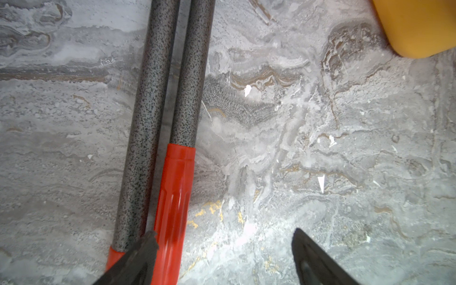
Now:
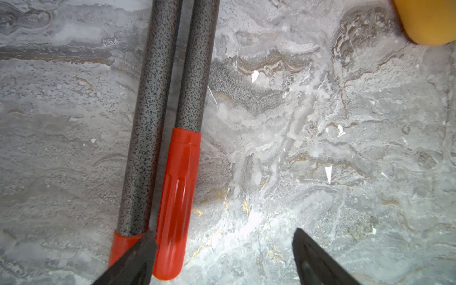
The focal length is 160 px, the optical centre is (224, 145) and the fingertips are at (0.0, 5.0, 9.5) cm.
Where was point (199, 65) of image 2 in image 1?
[192, 84]
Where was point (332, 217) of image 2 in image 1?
[326, 226]
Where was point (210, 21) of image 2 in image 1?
[203, 42]
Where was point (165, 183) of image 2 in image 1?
[160, 198]
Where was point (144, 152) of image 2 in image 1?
[140, 168]
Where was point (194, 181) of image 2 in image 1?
[188, 194]
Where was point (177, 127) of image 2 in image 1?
[171, 142]
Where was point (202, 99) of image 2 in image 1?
[196, 115]
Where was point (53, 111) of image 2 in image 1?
[51, 128]
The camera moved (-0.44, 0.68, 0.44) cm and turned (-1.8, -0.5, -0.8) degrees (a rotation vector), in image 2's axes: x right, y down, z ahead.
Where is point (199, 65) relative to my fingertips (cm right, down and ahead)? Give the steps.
In image 1: (192, 84)
Lens distortion: small, but non-square pixels can throw off triangulation
Estimated depth ≈ 12.8 cm
Right of the camera ≈ -2.0 cm
Down from the camera ≈ -5.9 cm
From the fingertips = (right, down, depth) − fingertips = (-2.0, -5.9, 12.8) − (0.0, 5.0, 9.5) = (-2.0, -10.9, 3.3) cm
Between the fingers? no
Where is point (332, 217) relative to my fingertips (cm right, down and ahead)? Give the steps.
In image 1: (326, 226)
Lens distortion: small
Without the rotation = (326, 226) rotated by (1.8, 0.5, 0.8) degrees = (325, 222)
Shift in x = 325 − 332 = -7 px, too small to triangulate
Estimated depth ≈ 18.0 cm
Right of the camera ≈ 12.2 cm
Down from the camera ≈ 7.6 cm
From the fingertips = (right, down, depth) − fingertips = (12.2, 7.6, 18.0) − (0.0, 5.0, 9.5) = (12.2, 2.6, 8.5) cm
Between the fingers? no
